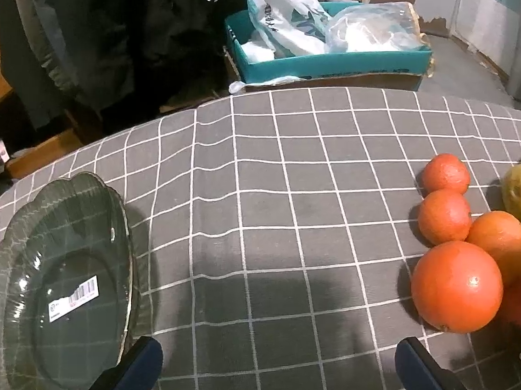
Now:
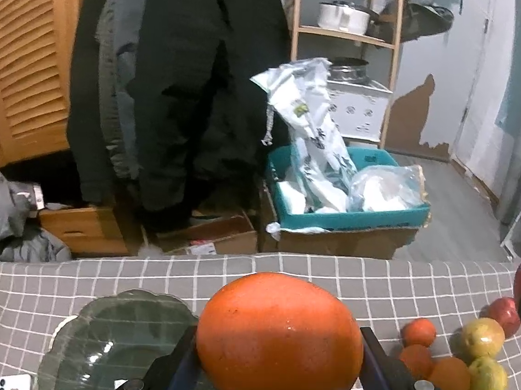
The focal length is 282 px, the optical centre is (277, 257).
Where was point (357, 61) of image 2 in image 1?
out of view
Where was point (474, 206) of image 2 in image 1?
[482, 80]
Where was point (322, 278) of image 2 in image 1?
[292, 114]
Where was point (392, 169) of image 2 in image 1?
[377, 10]
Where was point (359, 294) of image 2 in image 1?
[349, 131]
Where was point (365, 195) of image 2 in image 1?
[347, 39]
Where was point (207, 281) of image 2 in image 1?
[140, 149]
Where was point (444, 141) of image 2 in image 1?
[440, 16]
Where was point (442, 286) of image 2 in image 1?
[464, 124]
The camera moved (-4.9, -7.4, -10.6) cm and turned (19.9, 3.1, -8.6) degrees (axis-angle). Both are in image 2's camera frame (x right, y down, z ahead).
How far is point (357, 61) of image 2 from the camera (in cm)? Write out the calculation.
Match in image 1: out of view, so can't triangulate
Depth ≈ 72.0 cm
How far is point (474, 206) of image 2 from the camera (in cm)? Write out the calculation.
Match in image 1: (482, 80)
Lens distortion: too large to triangulate
Depth ≈ 130.3 cm
